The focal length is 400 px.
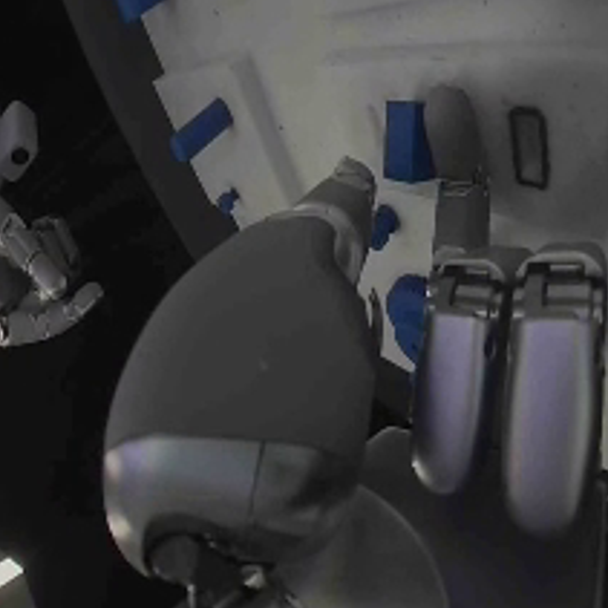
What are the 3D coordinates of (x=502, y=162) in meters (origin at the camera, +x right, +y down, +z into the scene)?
(0.063, -0.035, 0.112)

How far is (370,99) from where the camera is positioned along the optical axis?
0.464 feet

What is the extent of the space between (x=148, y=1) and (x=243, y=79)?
0.291 feet

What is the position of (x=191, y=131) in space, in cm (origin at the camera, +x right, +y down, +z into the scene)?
(-6.8, -7.7, 22.0)

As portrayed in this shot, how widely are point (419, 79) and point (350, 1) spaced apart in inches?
1.31

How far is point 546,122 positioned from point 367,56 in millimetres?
70

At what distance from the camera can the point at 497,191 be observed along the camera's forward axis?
0.121 metres

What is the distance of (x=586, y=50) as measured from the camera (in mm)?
72

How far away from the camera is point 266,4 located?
16.5cm

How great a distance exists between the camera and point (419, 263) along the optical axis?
202 millimetres

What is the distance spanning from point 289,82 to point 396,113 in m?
0.085

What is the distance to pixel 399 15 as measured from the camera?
116 millimetres

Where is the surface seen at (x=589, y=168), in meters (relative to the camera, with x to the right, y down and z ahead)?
(0.080, -0.029, 0.088)

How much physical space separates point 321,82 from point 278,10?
38 mm

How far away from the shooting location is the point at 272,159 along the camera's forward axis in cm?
23.2

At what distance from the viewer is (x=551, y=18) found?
0.078 m

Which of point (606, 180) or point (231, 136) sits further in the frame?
point (231, 136)

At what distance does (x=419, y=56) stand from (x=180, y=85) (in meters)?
0.213

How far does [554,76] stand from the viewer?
8.1 centimetres
